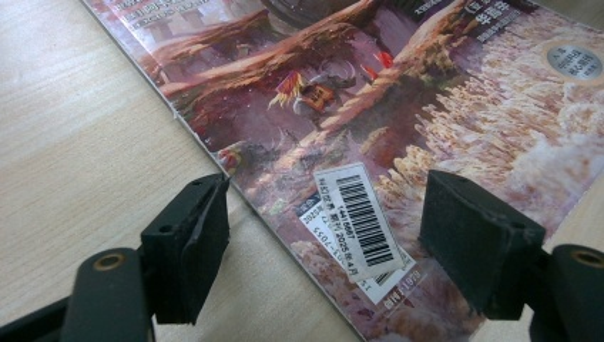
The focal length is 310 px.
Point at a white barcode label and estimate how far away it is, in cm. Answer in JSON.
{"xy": [372, 255], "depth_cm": 10.0}
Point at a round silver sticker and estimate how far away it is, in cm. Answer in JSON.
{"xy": [576, 61], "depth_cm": 14.9}
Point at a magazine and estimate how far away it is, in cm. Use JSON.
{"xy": [349, 94], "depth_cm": 13.2}
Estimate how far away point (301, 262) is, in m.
0.098
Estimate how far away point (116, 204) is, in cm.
11.0
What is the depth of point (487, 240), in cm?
6.4
